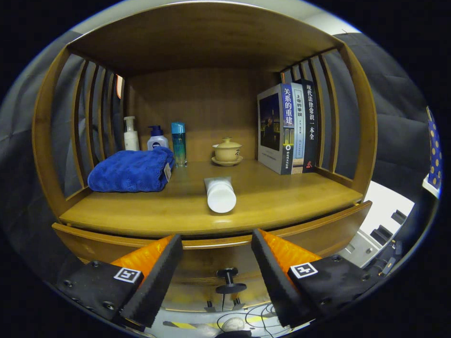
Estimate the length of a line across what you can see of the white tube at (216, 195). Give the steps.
True size: about 3.8 cm
Opposite edges: (206, 197), (234, 192)
Size in the image = sqrt((234 - 206)^2 + (197 - 192)^2) = 28 px
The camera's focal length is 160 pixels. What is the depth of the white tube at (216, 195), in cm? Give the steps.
Depth = focal length * true size / size in the image = 160 * 3.8 / 28 = 21.7 cm
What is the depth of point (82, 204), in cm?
20.7
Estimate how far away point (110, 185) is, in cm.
26.1
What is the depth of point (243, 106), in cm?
45.6
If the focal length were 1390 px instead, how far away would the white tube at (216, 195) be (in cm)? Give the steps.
Depth = focal length * true size / size in the image = 1390 * 3.8 / 28 = 188.6 cm
